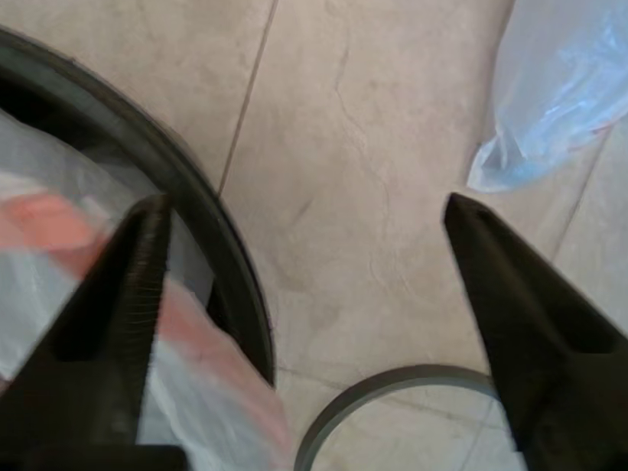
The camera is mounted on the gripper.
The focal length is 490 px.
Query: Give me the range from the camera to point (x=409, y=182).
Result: Approximately 431 mm.
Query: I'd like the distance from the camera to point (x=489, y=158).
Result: Approximately 409 mm.
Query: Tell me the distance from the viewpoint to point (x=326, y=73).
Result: Approximately 405 mm.
